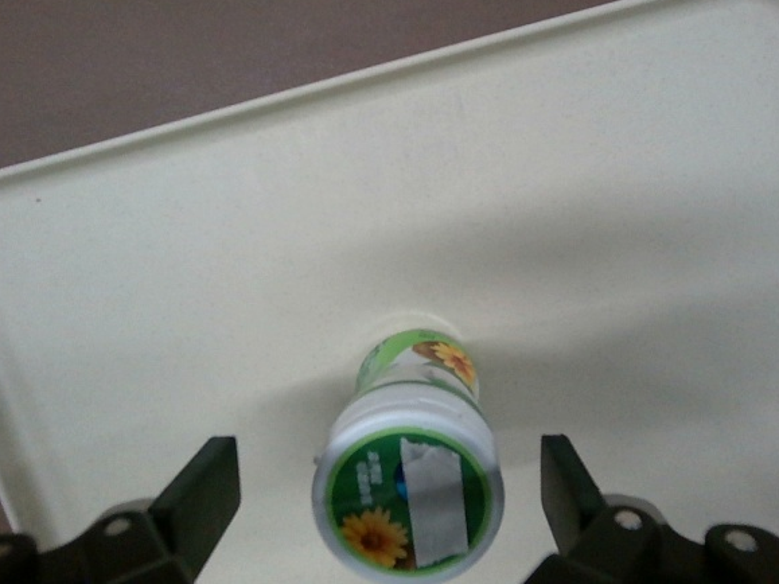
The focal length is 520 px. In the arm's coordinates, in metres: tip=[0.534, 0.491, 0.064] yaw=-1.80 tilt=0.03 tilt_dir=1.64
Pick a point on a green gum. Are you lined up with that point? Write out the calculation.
Green gum: at (412, 477)
Spot straight below the gripper: (392, 439)
Offset right in the picture ≈ 0.007 m
Offset up in the picture ≈ -0.004 m
Picture right, in the arm's axes = (cos(yaw), sin(yaw)) = (cos(-1.80), sin(-1.80)) = (-0.227, -0.974)
Picture up, in the arm's axes = (-sin(yaw), cos(yaw)) = (0.974, -0.227)
Move = offset right × picture right + offset up × picture up = 0.007 × (-0.227, -0.974) + (-0.004) × (0.974, -0.227) = (-0.005, -0.006) m
New position = tip + move = (0.534, 0.491) + (-0.005, -0.006) = (0.529, 0.485) m
Length of the move = √((-0.005)² + (-0.006)²) = 0.008 m
Lined up (within 0.02 m)? 0.008 < 0.02, so yes
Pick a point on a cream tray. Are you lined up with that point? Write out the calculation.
Cream tray: at (594, 207)
Spot straight below the gripper: (392, 439)
Offset right in the picture ≈ 0.078 m
Offset up in the picture ≈ 0.064 m
Picture right, in the arm's axes = (cos(yaw), sin(yaw)) = (cos(-1.80), sin(-1.80)) = (-0.227, -0.974)
Picture up, in the arm's axes = (-sin(yaw), cos(yaw)) = (0.974, -0.227)
Move = offset right × picture right + offset up × picture up = 0.078 × (-0.227, -0.974) + 0.064 × (0.974, -0.227) = (0.045, -0.090) m
New position = tip + move = (0.534, 0.491) + (0.045, -0.090) = (0.579, 0.401) m
Length of the move = √(0.045² + (-0.090)²) = 0.101 m
Lined up (within 0.02 m)? 0.101 ≥ 0.02, so no
